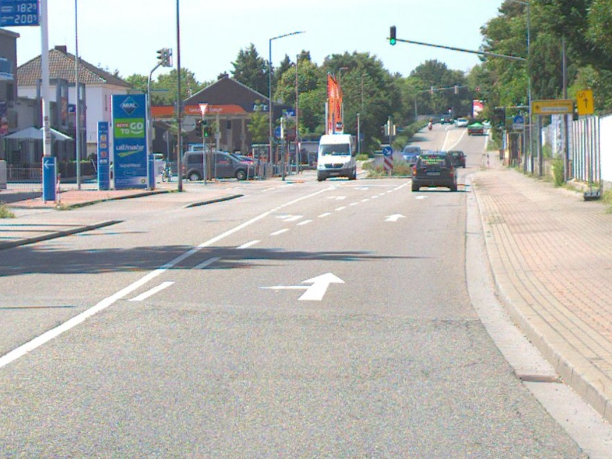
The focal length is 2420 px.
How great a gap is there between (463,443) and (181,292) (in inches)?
517

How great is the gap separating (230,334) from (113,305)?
3834mm

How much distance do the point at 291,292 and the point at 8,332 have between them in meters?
5.50

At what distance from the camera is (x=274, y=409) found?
14472mm

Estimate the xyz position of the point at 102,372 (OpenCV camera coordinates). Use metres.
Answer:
(-1.42, 0.99, 16.92)

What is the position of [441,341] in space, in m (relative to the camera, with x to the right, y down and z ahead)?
(1.08, 0.89, 19.30)

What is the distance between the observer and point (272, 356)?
1812 cm

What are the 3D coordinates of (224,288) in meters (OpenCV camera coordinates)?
(-0.88, 0.62, 26.13)

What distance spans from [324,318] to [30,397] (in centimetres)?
677

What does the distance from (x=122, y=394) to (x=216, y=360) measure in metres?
2.42

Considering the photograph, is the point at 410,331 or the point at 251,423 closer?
the point at 251,423

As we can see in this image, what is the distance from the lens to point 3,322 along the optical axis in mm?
21709

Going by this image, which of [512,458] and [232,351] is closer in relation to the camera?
[512,458]

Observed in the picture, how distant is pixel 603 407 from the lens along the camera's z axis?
14.8 metres

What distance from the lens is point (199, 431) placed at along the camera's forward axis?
43.6 feet

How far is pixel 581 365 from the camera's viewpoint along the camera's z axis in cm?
1726

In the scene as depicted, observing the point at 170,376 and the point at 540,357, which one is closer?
the point at 170,376

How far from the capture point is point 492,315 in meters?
22.0

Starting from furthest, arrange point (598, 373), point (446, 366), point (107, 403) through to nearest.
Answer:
point (446, 366)
point (598, 373)
point (107, 403)

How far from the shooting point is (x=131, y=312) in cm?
2276

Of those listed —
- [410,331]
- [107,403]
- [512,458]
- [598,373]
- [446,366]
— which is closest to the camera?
[512,458]

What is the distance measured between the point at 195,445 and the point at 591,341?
6051mm

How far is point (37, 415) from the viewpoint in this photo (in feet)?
47.0
